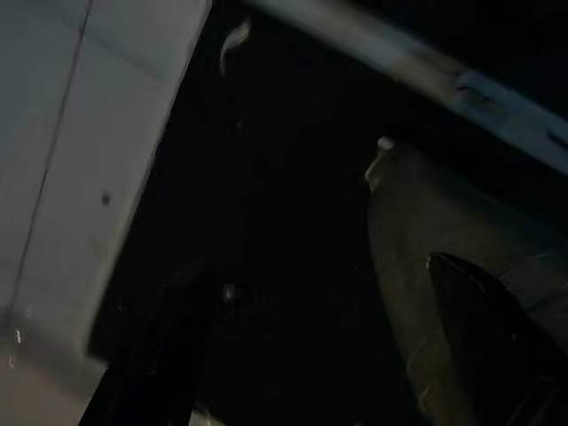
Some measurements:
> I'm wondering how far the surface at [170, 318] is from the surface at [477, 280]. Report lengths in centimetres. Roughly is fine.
About 7 centimetres, straight-line.
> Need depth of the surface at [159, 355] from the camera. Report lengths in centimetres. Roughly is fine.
Approximately 7 centimetres.
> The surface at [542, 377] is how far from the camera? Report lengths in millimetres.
64 millimetres or so.
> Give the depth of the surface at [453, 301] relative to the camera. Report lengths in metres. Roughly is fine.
It's roughly 0.09 metres from the lens.
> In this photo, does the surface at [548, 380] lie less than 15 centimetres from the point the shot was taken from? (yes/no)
yes
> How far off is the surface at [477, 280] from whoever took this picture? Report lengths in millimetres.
Approximately 89 millimetres.
